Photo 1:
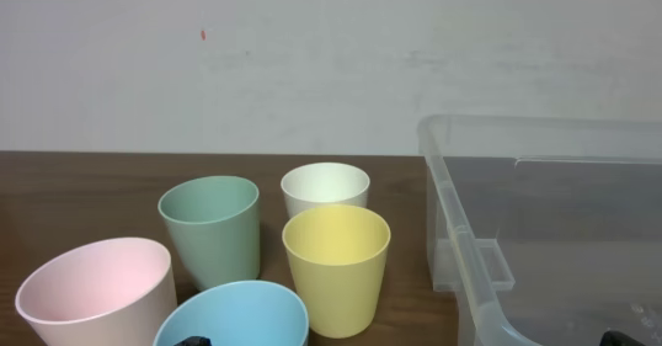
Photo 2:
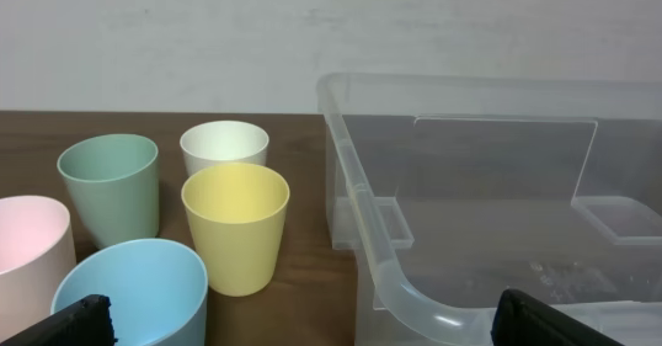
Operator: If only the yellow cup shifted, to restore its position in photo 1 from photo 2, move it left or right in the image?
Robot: Right.
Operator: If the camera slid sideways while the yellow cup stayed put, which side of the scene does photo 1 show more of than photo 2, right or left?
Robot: Left.
